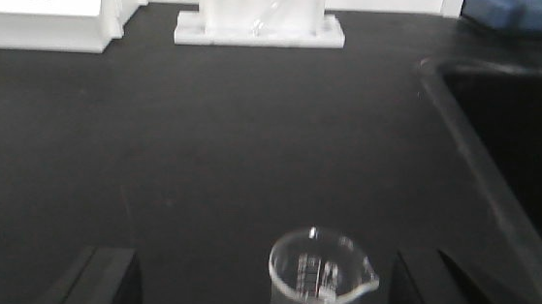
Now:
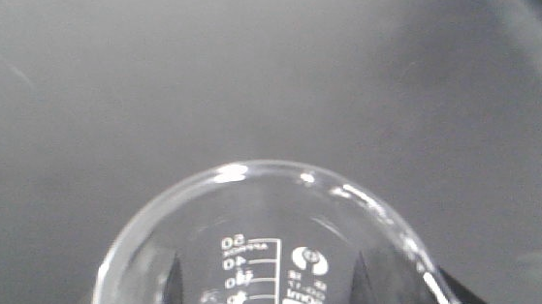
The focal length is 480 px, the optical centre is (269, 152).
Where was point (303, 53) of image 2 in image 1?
[322, 186]
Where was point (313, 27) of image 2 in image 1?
[330, 168]
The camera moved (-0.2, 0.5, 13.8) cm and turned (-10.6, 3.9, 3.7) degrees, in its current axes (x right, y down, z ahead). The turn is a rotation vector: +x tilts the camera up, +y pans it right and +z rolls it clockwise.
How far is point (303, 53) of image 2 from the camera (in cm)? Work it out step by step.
Match in image 1: (322, 186)
Lens distortion: small
Without the rotation = (322, 186) rotated by (10.6, -3.9, -3.7) degrees = (288, 95)
Disparity in y = 95 - 53 = 42 px
Pixels from centre = 95 - 152 = -57 px
Depth = (focal length * move down - pixels from centre * move ahead) / disparity = (480 * 0.5 - (-57) * 13.8) / 42 = (240 - (-786.6)) / 42 = 1026.6 / 42 = 24.4 cm
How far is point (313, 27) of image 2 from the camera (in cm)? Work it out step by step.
Match in image 1: (330, 168)
Lens distortion: small
Without the rotation = (330, 168) rotated by (10.6, -3.9, -3.7) degrees = (296, 76)
Disparity in y = 76 - 27 = 49 px
Pixels from centre = 76 - 152 = -76 px
Depth = (focal length * move down - pixels from centre * move ahead) / disparity = (480 * 0.5 - (-76) * 13.8) / 49 = (240 - (-1048.8)) / 49 = 1288.8 / 49 = 26.3 cm
